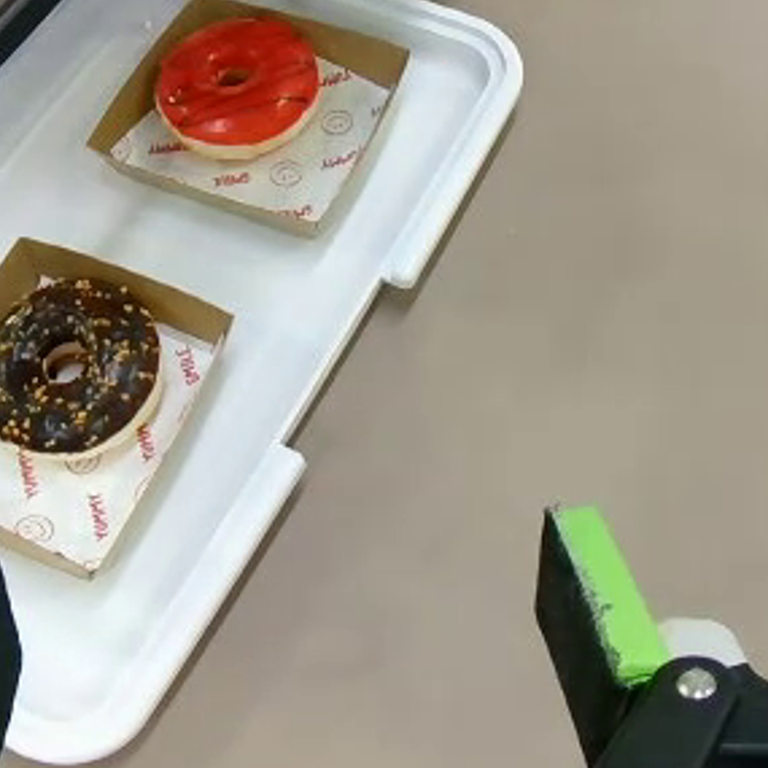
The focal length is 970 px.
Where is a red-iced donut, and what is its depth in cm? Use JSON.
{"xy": [238, 87], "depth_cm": 53.1}
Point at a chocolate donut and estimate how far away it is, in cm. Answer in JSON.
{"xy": [71, 359], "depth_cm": 46.1}
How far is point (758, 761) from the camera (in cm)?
8.2
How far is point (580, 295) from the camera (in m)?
0.481
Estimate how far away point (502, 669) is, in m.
0.391
